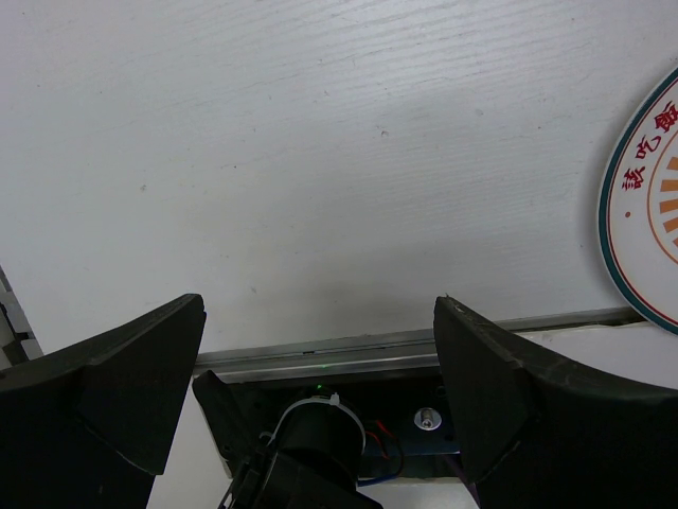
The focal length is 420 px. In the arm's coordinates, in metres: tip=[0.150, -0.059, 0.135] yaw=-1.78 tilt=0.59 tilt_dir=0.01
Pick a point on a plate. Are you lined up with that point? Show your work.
Plate: pixel (639, 190)
Spot straight below the gripper: (354, 225)
Gap right in the picture ≈ 0.157 m
Gap up in the picture ≈ 0.028 m
Picture right, in the arm's axes = (cos(yaw), sin(yaw)) = (cos(-1.78), sin(-1.78)) = (-0.208, -0.978)
Picture up, in the arm's axes = (-sin(yaw), cos(yaw)) = (0.978, -0.208)
Move = gap right × picture right + gap up × picture up = 0.157 × (-0.208, -0.978) + 0.028 × (0.978, -0.208) = (-0.005, -0.159) m
Target = tip + move = (0.150, -0.059) + (-0.005, -0.159) = (0.145, -0.218) m
Length of the move = √((-0.005)² + (-0.159)²) = 0.159 m
Lined up (within 0.02 m)? 0.159 ≥ 0.02, so no
